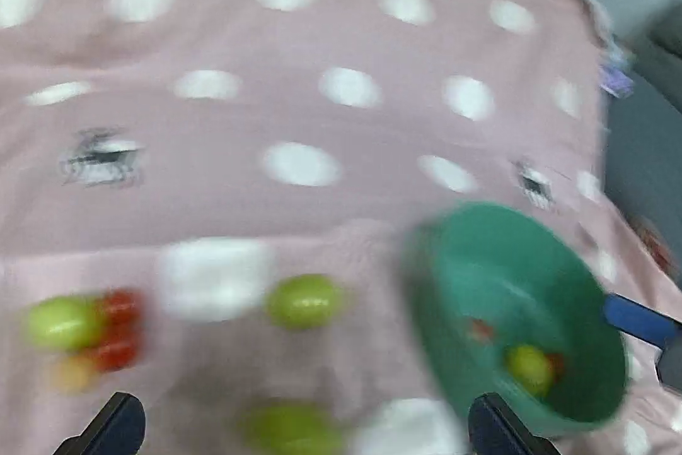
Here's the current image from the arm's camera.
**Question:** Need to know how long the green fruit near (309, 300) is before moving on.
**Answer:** Approximately 5.2 centimetres.

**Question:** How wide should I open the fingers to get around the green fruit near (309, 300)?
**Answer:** Approximately 3.5 centimetres.

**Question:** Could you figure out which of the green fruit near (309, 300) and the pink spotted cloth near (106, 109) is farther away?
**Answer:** The pink spotted cloth.

